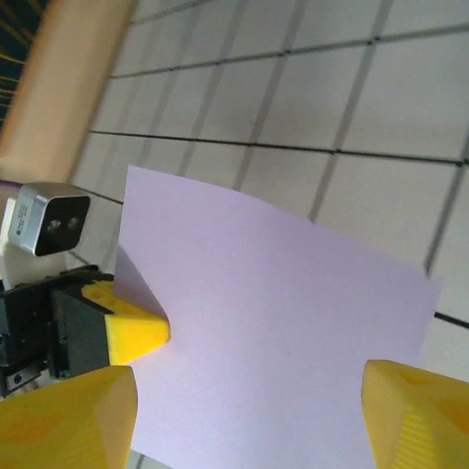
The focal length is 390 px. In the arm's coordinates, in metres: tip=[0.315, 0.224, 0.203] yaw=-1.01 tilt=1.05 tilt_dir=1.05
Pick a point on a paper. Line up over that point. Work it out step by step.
Paper: at (216, 256)
Where the gripper would land: (454, 393)
Gap right in the image ~ -0.081 m
Gap up in the image ~ 0.074 m
Image right, in the arm's axes = (cos(yaw), sin(yaw)) = (cos(-1.01), sin(-1.01)) = (0.532, -0.847)
Image up, in the arm's axes = (-sin(yaw), cos(yaw)) = (0.847, 0.532)
Move = gap right * image right + gap up * image up = -0.081 * (0.532, -0.847) + 0.074 * (0.847, 0.532) = (0.020, 0.108) m
Target = tip + move = (0.315, 0.224) + (0.020, 0.108) = (0.335, 0.332) m
Length of the move = sqrt(0.020**2 + 0.108**2) = 0.110 m
Lined up already (within 0.02 m)? 0.110 >= 0.02, so no
